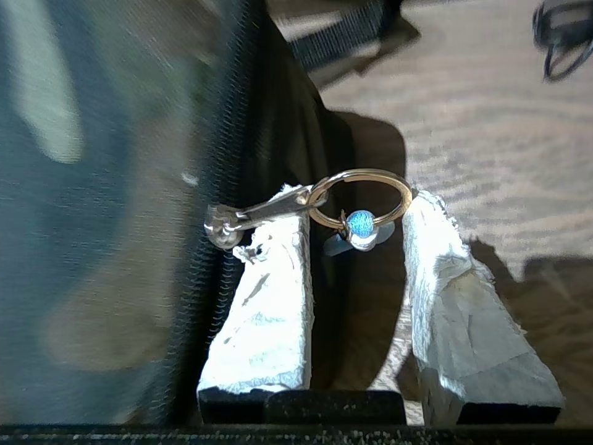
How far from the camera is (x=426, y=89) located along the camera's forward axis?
0.276 m

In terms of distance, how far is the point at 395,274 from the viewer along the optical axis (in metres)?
0.264

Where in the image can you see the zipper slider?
(221,225)

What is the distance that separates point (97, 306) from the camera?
0.464 ft

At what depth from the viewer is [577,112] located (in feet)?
0.777

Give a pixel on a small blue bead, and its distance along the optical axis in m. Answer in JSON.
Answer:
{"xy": [361, 224], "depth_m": 0.122}

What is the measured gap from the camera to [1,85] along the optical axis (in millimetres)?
166

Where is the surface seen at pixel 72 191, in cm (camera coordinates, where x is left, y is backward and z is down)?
(8.1, -15.1, -1.1)

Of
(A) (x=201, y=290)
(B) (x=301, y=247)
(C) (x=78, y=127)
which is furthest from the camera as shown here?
(C) (x=78, y=127)

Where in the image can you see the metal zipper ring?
(360, 173)

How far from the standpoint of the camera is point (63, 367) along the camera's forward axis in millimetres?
143

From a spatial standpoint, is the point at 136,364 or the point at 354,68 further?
the point at 354,68

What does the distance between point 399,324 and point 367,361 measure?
0.032 metres

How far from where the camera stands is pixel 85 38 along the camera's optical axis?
0.511 feet

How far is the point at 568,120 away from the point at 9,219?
29.7 cm

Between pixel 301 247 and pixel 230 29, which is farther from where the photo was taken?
pixel 230 29

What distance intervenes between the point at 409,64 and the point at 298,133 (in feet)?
0.512

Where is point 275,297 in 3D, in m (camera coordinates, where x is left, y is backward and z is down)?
(0.004, -0.085, 0.016)

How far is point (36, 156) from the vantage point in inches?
6.19

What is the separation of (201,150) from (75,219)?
55 millimetres
